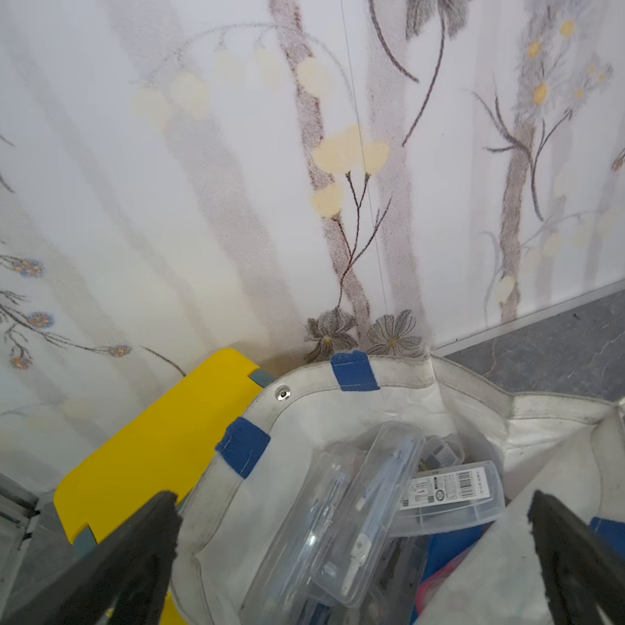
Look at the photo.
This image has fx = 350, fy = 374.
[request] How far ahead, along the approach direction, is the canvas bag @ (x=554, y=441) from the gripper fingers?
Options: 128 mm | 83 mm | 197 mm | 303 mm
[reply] 128 mm
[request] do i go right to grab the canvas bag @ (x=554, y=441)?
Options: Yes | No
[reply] Yes
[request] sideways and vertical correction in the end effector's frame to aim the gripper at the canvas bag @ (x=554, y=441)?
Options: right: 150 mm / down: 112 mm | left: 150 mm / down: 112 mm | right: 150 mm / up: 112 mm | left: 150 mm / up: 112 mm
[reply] right: 150 mm / down: 112 mm
